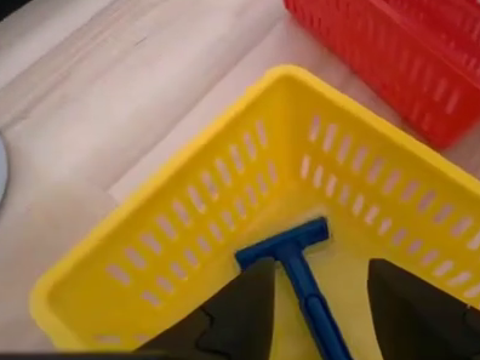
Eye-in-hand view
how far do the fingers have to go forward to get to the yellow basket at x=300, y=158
68 mm

